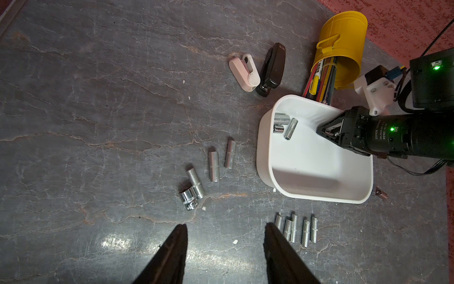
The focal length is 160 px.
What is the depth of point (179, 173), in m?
0.27
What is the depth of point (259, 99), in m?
0.34
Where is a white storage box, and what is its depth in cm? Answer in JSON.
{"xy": [316, 172], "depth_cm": 35.5}
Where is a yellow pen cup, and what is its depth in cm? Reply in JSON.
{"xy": [341, 49], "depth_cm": 32.0}
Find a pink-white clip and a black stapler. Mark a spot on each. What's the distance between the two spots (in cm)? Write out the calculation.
Pink-white clip: pixel (244, 73), depth ≈ 30.5 cm
Black stapler: pixel (272, 68), depth ≈ 30.3 cm
Difference across the image ≈ 5.4 cm
Depth difference = 30.5 - 30.3 = 0.2 cm
Total distance = sqrt(difference across the image^2 + depth difference^2) = sqrt(5.4^2 + 0.2^2) = 5.4 cm
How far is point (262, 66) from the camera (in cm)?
35.0
